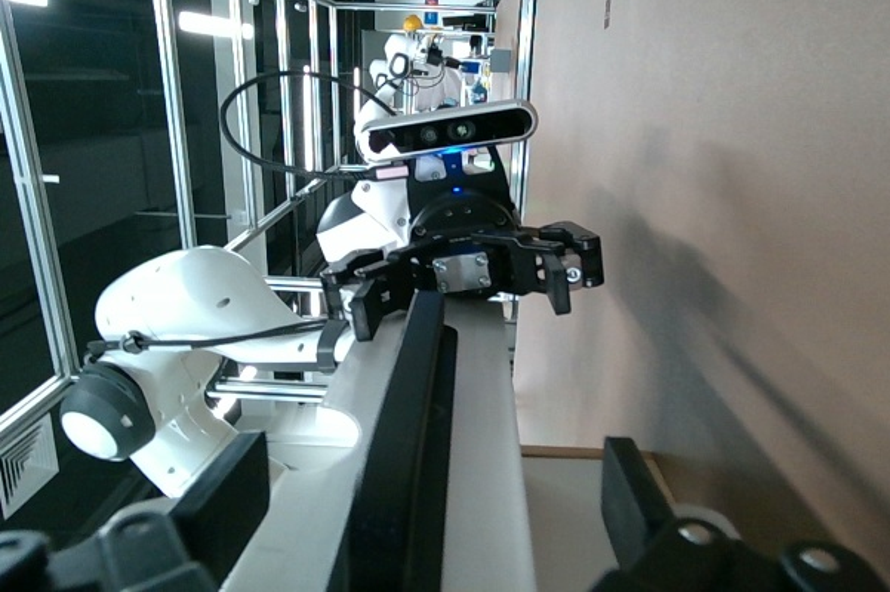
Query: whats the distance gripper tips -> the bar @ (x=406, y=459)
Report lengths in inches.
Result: 0.4
